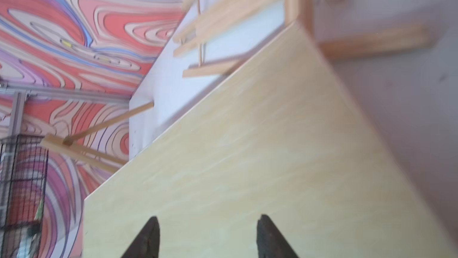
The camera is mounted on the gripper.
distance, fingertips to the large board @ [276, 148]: 8.7 centimetres
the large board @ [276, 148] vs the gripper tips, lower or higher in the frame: higher
